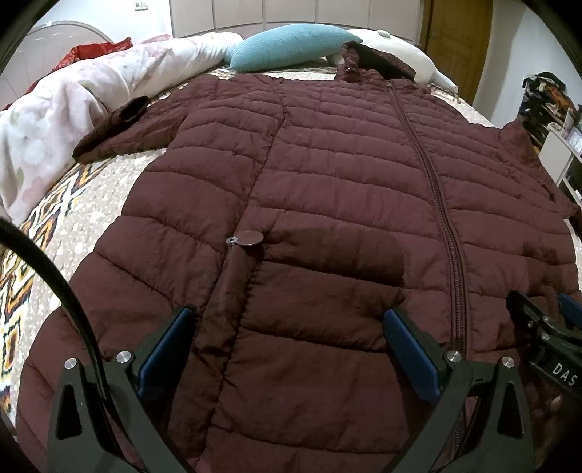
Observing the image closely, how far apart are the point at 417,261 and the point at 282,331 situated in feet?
0.275

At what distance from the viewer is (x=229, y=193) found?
13.4cm

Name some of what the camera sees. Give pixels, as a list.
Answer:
- rumpled floral duvet (61, 108)
- patterned bedspread (54, 218)
- teal pillow (291, 45)
- bed (73, 218)

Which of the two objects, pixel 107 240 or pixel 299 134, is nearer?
pixel 107 240

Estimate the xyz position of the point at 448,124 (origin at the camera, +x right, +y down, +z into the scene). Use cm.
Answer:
(22.2, -16.5, 22.1)

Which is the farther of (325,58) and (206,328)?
(325,58)

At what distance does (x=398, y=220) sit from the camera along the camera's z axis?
13.0 centimetres

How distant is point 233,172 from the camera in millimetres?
143

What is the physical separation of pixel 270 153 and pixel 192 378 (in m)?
0.158

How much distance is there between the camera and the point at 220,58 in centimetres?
63.4

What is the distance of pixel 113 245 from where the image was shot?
0.100 m

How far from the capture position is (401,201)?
140 mm

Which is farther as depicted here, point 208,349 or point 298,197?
point 298,197

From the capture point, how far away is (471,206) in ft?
0.453

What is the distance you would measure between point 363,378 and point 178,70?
79.2cm

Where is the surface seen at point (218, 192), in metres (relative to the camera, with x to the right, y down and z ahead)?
(-0.044, -0.031, 0.132)

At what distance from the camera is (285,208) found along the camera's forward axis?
0.134 metres

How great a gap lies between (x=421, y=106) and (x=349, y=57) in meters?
0.156
